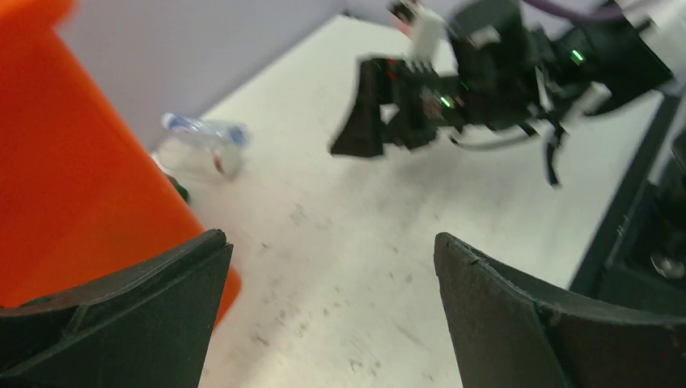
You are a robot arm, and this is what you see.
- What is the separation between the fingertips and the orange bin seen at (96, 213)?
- approximately 20.8cm
